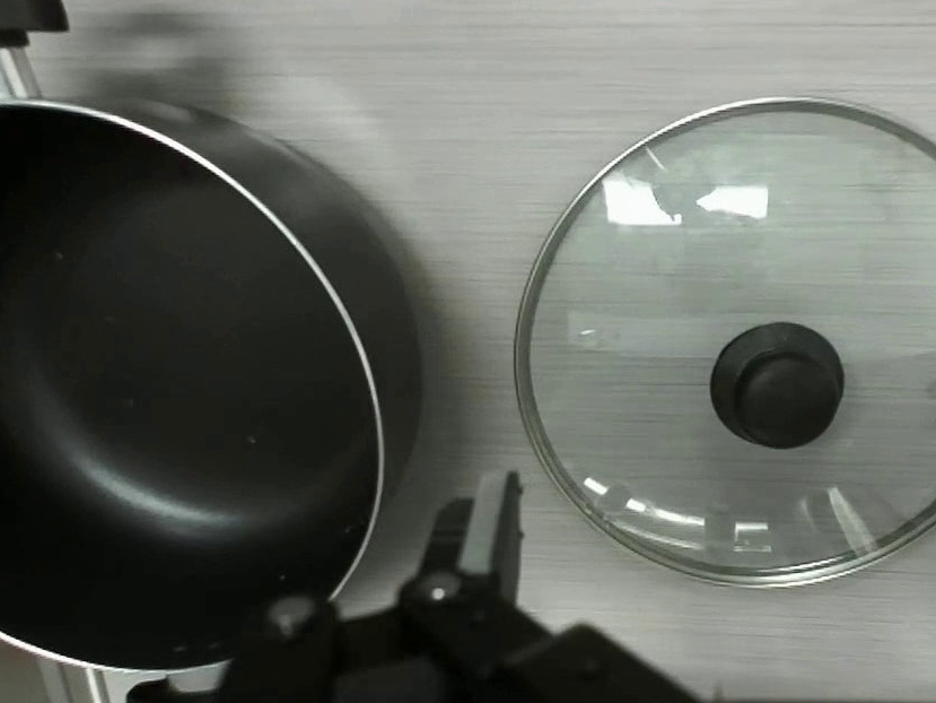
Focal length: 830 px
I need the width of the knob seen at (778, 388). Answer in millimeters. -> around 57 mm
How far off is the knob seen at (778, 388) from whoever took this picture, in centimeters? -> around 35.5 cm
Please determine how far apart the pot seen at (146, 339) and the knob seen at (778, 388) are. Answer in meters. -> around 0.324 m
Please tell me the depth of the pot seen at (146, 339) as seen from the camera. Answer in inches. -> around 17.1 in
